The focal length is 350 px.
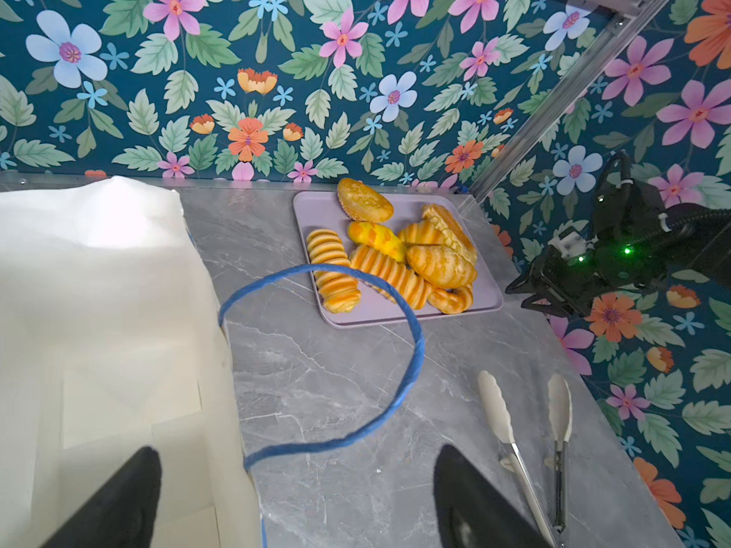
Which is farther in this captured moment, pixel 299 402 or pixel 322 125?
pixel 322 125

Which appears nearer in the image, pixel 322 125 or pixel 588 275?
pixel 588 275

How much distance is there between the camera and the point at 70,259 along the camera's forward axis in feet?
0.74

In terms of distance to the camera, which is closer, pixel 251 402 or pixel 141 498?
pixel 141 498

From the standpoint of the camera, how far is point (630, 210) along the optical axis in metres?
0.51

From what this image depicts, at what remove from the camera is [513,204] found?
2.838ft

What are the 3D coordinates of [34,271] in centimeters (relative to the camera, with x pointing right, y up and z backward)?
(-24.8, 0.1, -21.8)

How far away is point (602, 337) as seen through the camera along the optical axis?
29.39 inches

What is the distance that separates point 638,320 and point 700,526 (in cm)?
30.3

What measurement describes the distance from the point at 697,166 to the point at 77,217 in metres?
0.80

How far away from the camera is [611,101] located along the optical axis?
0.69 meters

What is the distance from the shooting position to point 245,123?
55.0 cm

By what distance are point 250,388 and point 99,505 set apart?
1.322ft

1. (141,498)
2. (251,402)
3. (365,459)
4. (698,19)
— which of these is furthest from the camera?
(698,19)

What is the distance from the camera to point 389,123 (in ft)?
2.18

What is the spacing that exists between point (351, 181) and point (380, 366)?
13.28 inches

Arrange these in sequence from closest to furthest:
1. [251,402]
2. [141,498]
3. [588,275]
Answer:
[141,498]
[251,402]
[588,275]

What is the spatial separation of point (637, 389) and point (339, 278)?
0.56 meters

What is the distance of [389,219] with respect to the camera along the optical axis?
0.73m

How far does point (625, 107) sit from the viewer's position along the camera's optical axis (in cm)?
67.6

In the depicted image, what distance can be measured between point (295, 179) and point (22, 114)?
17.25 inches

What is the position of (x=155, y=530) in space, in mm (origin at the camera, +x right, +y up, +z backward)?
(-219, -251, -331)

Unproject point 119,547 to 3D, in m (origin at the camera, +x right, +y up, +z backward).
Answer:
(-0.052, -0.054, -0.065)
